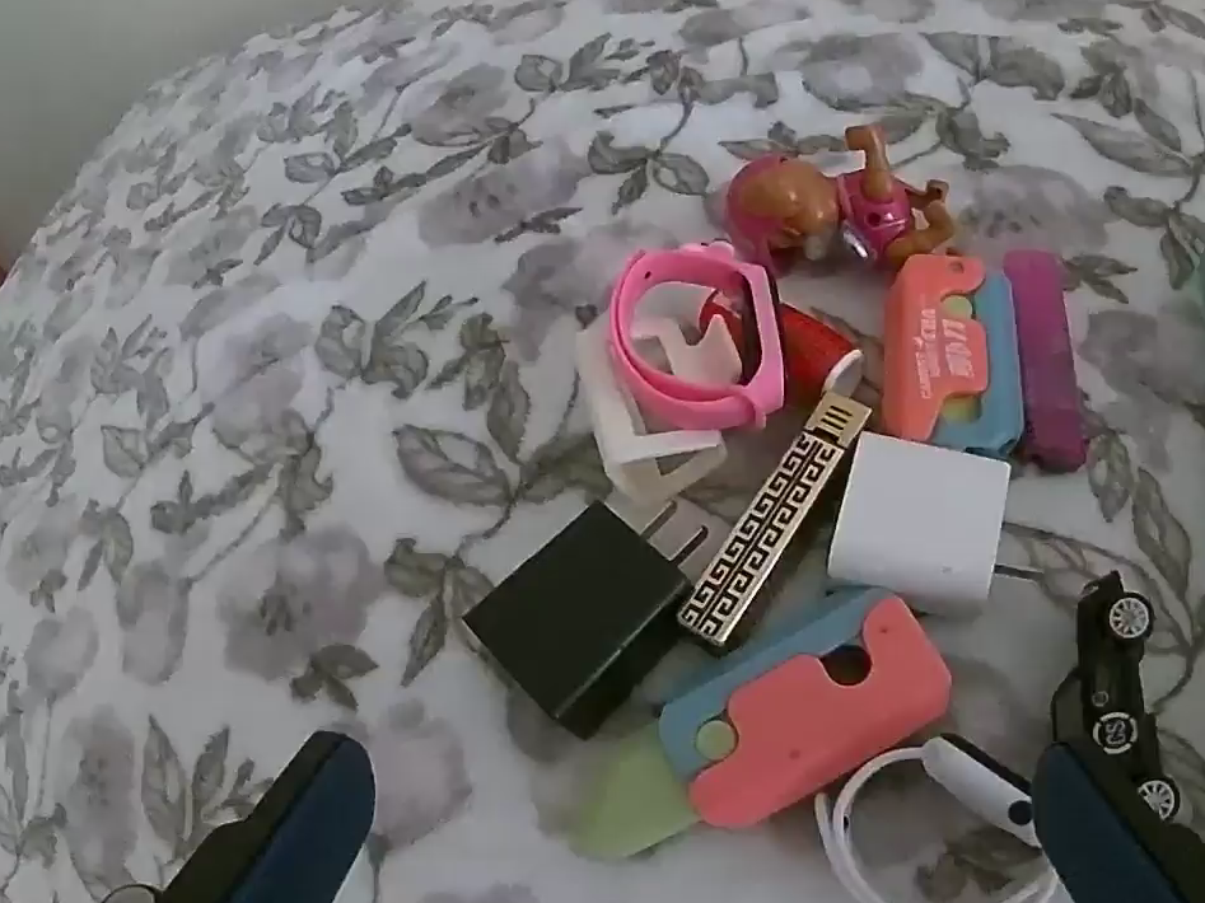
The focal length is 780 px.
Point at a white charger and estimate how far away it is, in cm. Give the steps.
Position in the image: (919, 522)
Endpoints: (839, 509), (997, 542)
Size in pixels = √((997 - 839)² + (542 - 509)²) = 161 px
Real size ≈ 4.1 cm
Distance from the camera = focal length · real size / size in pixels = 780 · 4.1 / 161 = 19.9 cm
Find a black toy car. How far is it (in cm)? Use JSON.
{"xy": [1116, 687], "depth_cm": 15.9}
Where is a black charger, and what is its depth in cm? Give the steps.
Position in the image: (575, 617)
Endpoints: (518, 685), (653, 543)
Size in pixels = √((653 - 518)² + (685 - 543)²) = 196 px
Real size ≈ 5.1 cm
Distance from the camera = focal length · real size / size in pixels = 780 · 5.1 / 196 = 20.3 cm
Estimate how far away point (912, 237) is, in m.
0.23
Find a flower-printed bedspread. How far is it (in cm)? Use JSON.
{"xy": [219, 356], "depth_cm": 32.0}
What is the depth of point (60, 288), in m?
0.42
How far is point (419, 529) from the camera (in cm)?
25.3
